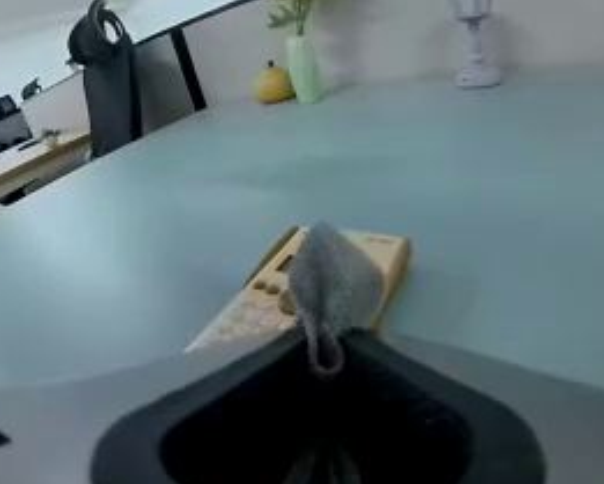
point (x=209, y=86) z-depth:
92 cm
the grey cloth at (x=334, y=283) depth value:
11 cm
point (x=322, y=193) vs point (x=96, y=357) closest:
Point (x=96, y=357)
depth difference (point (x=21, y=38) farther than point (x=480, y=22)):
344 cm
point (x=575, y=158) depth estimate:
23 cm
lens-to-point (x=394, y=33) distance:
57 cm
point (x=480, y=22) → the grey cloth at (x=334, y=283) length:
51 cm
